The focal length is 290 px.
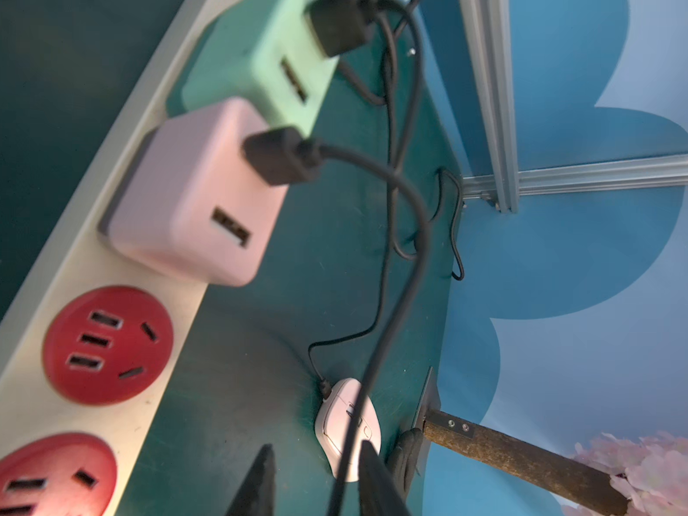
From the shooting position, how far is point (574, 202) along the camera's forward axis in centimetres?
58.0

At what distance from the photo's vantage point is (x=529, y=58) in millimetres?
377

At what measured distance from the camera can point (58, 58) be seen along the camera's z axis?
9.3 cm

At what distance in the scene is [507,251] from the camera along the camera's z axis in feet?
2.01

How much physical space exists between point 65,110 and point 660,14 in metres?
0.48

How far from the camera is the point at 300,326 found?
8.31 inches

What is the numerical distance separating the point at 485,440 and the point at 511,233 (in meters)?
0.36

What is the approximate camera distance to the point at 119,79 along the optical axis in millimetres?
107

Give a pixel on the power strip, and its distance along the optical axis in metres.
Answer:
(54,269), 0.075 metres

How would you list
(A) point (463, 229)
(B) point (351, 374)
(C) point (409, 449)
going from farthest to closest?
1. (A) point (463, 229)
2. (C) point (409, 449)
3. (B) point (351, 374)

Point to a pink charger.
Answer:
[184,192]

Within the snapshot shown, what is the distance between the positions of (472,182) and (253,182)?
2.062ft

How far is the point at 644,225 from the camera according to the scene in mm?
533

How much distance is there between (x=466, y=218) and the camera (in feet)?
2.16

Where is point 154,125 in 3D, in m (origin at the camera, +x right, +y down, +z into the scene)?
(-0.062, -0.040, 0.093)

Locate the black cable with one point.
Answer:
(397, 323)

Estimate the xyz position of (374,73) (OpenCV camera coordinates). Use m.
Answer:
(0.026, -0.153, 0.280)

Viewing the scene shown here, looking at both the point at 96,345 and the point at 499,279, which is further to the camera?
the point at 499,279

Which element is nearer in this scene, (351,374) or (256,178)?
(256,178)

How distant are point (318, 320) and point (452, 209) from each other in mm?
433
